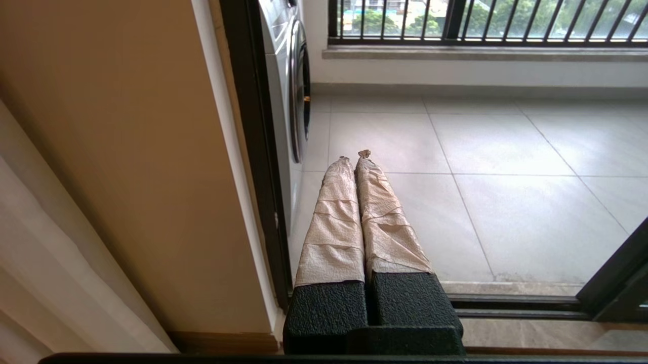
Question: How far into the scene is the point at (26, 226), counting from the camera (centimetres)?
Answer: 51.9 centimetres

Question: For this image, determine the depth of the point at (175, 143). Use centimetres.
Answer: 51.0 centimetres

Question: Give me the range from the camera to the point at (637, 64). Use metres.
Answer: 2.103 metres

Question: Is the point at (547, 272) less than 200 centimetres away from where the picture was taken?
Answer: yes

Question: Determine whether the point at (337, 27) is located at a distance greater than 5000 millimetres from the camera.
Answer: no

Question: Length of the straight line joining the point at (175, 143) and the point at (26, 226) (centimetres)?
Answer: 28.1 centimetres

